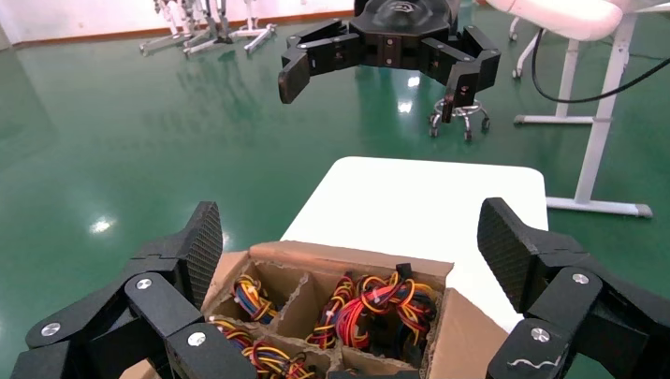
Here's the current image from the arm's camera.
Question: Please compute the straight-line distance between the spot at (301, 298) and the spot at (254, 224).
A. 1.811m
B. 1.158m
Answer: A. 1.811m

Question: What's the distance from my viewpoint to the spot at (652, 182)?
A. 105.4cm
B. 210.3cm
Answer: B. 210.3cm

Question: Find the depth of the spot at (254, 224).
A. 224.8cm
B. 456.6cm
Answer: A. 224.8cm

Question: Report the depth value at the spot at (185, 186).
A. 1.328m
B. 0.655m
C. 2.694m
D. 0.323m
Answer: C. 2.694m

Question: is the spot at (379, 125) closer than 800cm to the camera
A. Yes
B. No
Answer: A. Yes

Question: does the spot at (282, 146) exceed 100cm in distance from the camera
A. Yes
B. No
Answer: A. Yes

